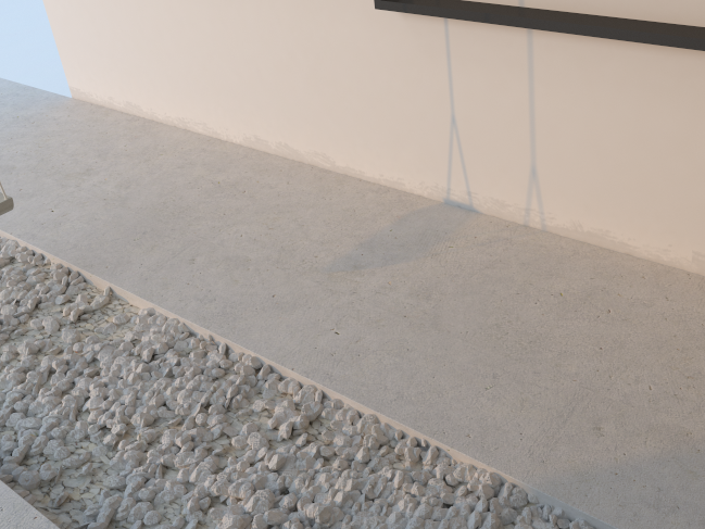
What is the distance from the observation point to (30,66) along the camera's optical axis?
8352mm

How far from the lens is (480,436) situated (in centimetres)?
251

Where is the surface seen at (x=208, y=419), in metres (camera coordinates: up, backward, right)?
(-0.45, -2.77, -0.42)

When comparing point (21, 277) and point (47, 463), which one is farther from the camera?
point (21, 277)

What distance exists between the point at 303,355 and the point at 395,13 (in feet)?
4.22

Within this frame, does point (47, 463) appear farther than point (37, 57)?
No

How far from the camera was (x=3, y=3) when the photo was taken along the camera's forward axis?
10494mm

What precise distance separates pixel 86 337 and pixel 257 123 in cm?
140

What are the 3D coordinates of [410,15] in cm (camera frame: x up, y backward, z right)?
(86, -337, 20)

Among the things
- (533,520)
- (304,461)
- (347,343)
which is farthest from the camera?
(347,343)

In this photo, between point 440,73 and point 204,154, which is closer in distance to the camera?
point 440,73

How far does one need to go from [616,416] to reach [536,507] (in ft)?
1.21

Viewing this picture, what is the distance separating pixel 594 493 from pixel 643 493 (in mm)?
112

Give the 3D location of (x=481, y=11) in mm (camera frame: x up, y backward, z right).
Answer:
(784, -3031, 401)

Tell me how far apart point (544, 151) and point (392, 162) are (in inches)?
28.5

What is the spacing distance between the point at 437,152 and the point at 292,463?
1469mm

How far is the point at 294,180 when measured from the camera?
4.02 meters

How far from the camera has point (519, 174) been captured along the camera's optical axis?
3.35m

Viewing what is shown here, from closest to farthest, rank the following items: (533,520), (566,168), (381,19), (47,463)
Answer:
(533,520), (47,463), (566,168), (381,19)

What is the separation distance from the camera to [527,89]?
3168mm

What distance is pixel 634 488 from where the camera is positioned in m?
2.29

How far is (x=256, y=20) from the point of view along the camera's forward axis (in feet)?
12.9

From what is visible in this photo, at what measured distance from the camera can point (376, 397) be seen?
8.89 feet
